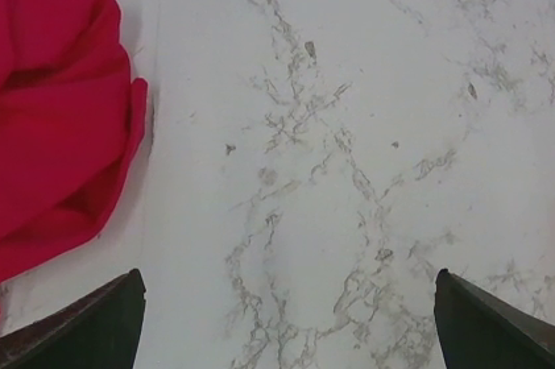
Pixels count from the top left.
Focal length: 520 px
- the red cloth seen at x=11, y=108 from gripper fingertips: 23.0 centimetres
